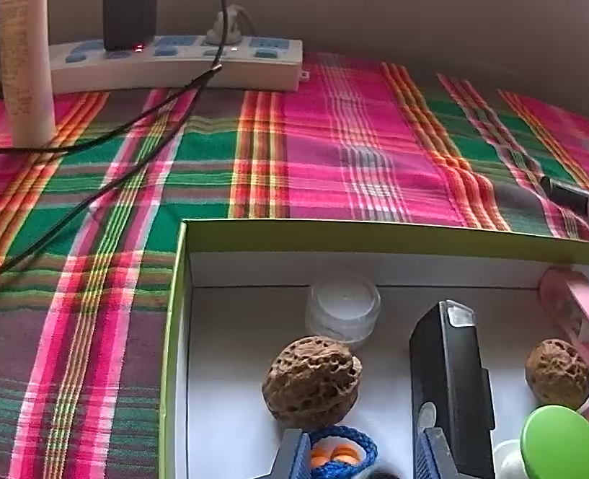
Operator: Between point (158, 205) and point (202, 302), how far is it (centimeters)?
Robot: 7.2 cm
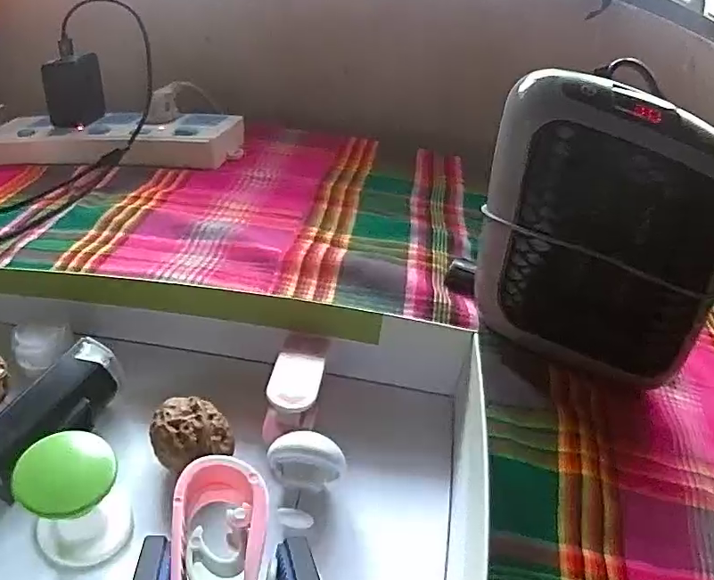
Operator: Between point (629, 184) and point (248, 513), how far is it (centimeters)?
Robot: 19.5 cm
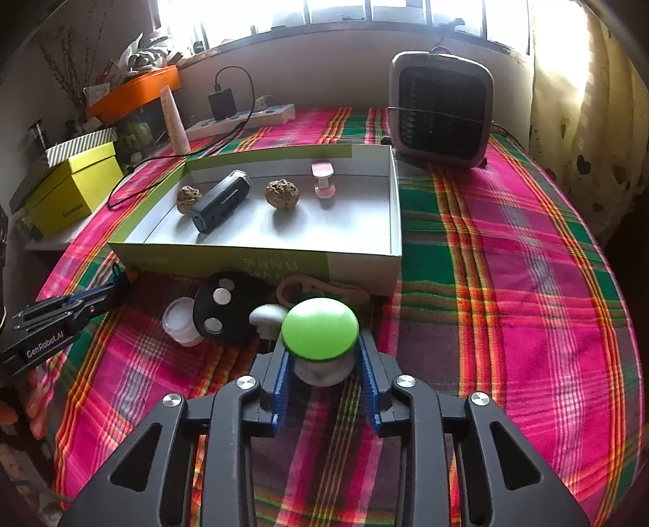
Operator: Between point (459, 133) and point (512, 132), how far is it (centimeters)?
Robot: 44.0 cm
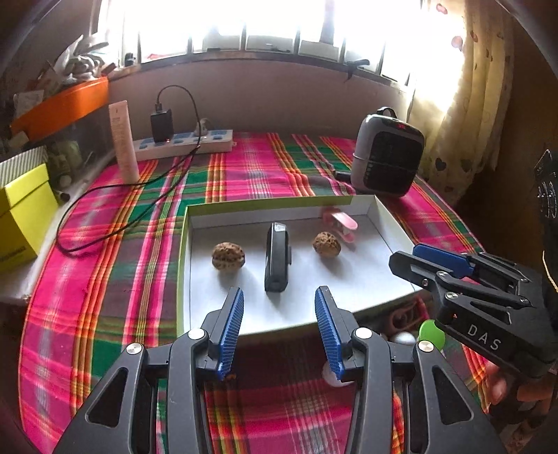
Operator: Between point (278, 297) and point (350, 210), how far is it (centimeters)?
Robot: 16.0 cm
